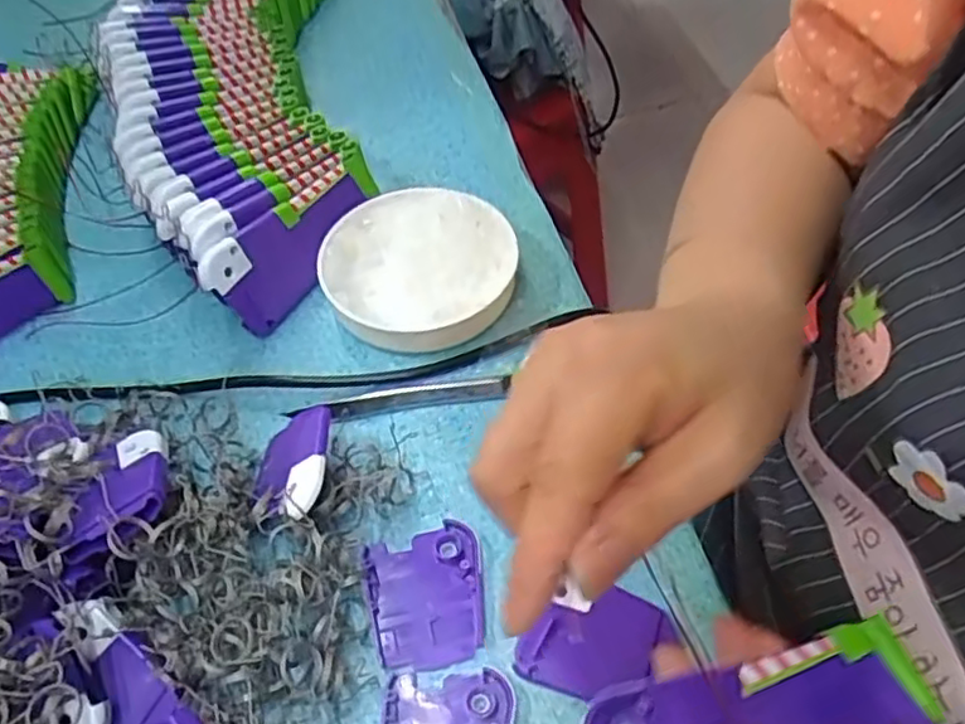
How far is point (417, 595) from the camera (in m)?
0.329
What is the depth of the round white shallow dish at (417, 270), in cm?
41.0
